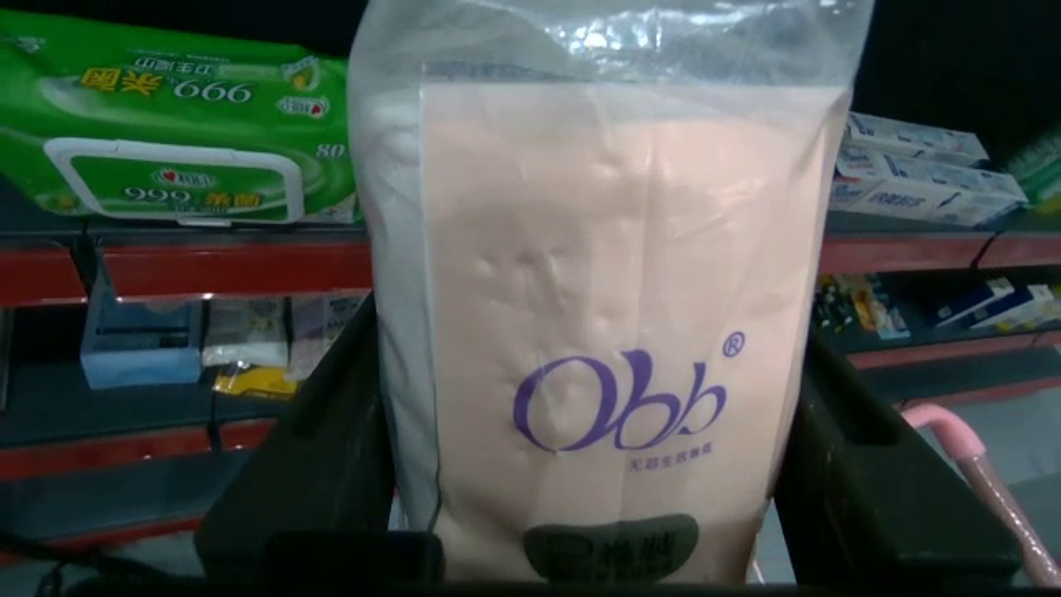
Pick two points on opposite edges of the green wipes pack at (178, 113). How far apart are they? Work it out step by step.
Real size: about 10.5 cm
Edges: (171, 220), (184, 33)
Apparent size = sqrt((184 - 171)^2 + (220 - 33)^2) = 187 px
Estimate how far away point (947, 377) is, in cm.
144.2
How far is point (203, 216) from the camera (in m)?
0.331
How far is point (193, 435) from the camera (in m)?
0.664
